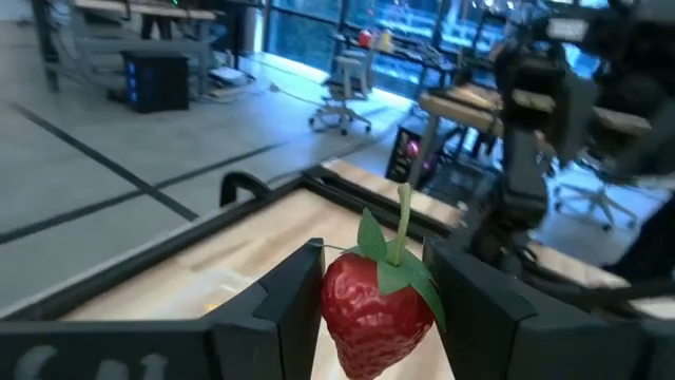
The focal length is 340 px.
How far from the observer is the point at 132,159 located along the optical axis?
7.577ft

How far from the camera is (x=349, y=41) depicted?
165.01 inches

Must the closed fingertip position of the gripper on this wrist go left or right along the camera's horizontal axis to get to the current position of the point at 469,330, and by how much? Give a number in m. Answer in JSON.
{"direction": "right", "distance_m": 0.018}

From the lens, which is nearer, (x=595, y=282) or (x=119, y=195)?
(x=595, y=282)

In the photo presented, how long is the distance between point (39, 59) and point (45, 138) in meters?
2.207

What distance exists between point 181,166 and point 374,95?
312.4 centimetres

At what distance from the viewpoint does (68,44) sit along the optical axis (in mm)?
2955

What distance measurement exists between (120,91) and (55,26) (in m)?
0.654

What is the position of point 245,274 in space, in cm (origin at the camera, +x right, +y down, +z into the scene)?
(-12.9, 11.0, 46.0)

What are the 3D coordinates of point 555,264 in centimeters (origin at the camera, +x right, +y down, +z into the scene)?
(39.4, 13.0, 62.4)

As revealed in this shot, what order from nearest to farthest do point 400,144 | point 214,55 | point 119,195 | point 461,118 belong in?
1. point 461,118
2. point 119,195
3. point 400,144
4. point 214,55

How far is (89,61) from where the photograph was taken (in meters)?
2.840

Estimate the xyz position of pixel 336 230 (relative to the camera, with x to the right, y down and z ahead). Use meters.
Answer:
(-0.007, 0.064, 0.592)

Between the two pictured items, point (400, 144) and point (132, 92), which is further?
point (132, 92)

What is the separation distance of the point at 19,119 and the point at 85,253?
174.9 centimetres

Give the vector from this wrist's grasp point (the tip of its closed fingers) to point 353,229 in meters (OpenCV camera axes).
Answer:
(0.012, 0.044, 0.496)

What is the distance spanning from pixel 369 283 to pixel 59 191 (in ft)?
7.752

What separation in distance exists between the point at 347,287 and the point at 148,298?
39.8cm

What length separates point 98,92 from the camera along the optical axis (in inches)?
127.70

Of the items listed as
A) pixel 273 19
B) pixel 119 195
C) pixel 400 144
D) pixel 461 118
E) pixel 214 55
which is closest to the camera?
pixel 461 118

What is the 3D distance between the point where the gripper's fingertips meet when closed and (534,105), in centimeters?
28.7

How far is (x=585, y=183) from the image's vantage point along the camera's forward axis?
3.375 meters

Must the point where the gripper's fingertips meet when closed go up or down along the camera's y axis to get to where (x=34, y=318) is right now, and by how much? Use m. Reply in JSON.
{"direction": "down", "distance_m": 0.105}

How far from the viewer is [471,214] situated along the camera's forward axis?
67.0cm

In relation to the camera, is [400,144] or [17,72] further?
[17,72]

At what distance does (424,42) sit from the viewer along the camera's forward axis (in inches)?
158.04

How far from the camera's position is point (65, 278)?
1382 millimetres
